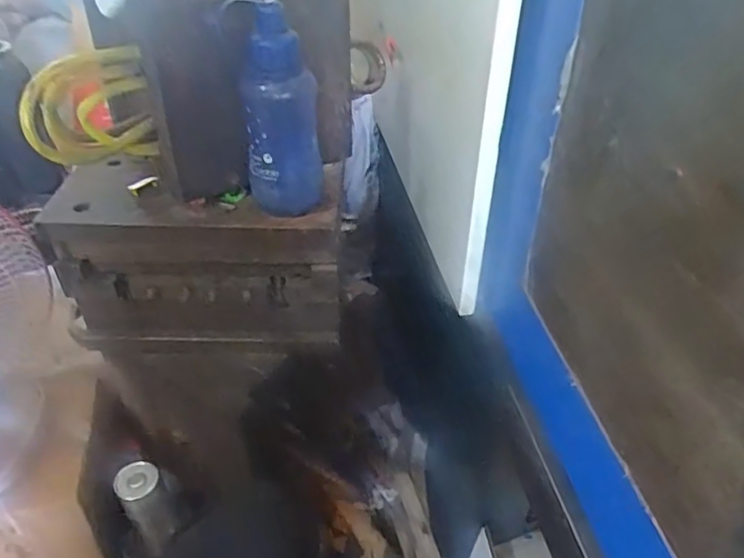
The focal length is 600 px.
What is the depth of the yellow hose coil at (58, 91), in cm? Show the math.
Endpoints: (18, 116), (151, 116)
True size ≈ 15.5 cm
Size in pixels = 151 − 18 = 133 px
Distance = focal length × true size / size in pixels = 600 × 15.5 / 133 = 69.9 cm
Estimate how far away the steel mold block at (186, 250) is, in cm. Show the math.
Endpoints: (37, 231), (339, 231)
True size ≈ 44.1 cm
Size in pixels = 339 − 37 = 302 px
Distance = focal length × true size / size in pixels = 600 × 44.1 / 302 = 87.6 cm
